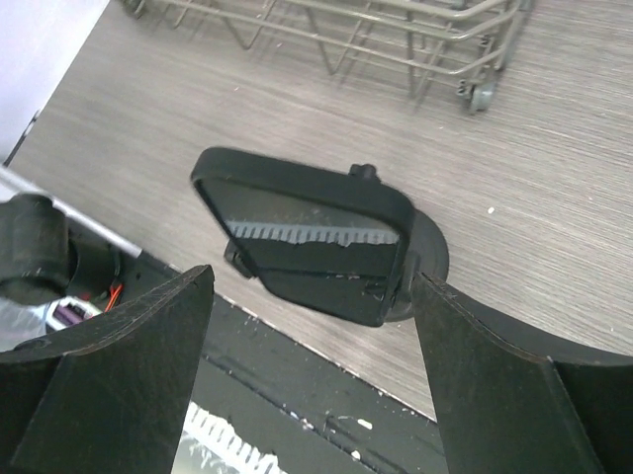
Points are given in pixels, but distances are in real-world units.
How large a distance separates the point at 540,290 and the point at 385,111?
0.739 feet

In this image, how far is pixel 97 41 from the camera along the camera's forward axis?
0.533 metres

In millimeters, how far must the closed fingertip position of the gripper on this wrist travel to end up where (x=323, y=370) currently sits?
231

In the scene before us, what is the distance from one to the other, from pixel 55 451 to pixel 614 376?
0.088 metres

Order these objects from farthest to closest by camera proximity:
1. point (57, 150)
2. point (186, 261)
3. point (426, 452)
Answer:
point (57, 150) > point (186, 261) > point (426, 452)

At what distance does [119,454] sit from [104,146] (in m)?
0.488

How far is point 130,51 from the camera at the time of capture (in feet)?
1.682

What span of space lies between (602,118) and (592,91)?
29 mm

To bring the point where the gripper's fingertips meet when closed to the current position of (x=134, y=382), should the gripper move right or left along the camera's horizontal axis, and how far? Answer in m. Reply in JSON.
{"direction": "left", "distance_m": 0.040}

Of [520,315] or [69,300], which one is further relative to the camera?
[69,300]

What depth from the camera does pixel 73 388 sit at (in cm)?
6.7

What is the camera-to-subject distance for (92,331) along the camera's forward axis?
8.6cm

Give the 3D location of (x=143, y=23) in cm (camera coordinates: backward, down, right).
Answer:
(-51.9, -28.9, -23.6)

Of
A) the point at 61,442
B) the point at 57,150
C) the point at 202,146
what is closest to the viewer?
the point at 61,442

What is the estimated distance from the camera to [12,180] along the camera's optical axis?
1.676 feet

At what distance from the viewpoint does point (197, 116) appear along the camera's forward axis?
459mm

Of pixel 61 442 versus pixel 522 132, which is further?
pixel 522 132

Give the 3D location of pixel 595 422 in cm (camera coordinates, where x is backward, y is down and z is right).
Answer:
(-5.6, 2.7, 4.0)

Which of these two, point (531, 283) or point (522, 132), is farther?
point (522, 132)

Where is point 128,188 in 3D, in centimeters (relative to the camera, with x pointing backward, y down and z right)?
(-46.1, -5.8, -22.7)

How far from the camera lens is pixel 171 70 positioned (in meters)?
0.487

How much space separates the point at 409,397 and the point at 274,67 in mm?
378

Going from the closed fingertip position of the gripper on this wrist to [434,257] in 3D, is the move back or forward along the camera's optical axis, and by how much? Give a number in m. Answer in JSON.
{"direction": "forward", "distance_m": 0.192}

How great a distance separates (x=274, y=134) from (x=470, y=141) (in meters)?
0.203

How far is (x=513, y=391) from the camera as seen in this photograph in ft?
0.240

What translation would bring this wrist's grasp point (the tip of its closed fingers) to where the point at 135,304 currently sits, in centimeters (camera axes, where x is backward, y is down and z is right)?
(4.4, 0.1, -4.7)

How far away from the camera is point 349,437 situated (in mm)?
337
